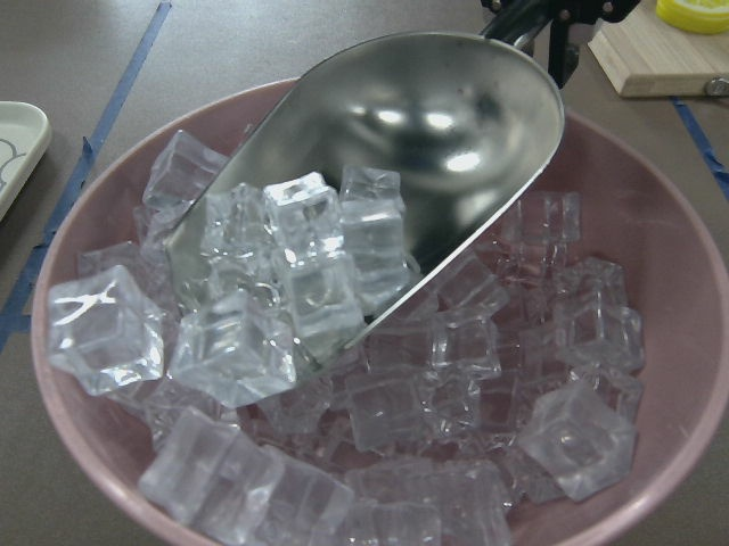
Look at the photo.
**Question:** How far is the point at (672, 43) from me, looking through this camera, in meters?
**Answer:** 0.399 m

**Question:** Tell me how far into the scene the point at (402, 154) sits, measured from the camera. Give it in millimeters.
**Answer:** 214 mm

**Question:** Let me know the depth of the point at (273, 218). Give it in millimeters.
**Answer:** 171 mm

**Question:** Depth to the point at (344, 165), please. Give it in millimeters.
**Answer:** 205 mm

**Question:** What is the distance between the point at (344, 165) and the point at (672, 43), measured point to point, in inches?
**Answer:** 13.2 in

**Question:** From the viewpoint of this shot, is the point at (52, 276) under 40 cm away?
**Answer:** yes

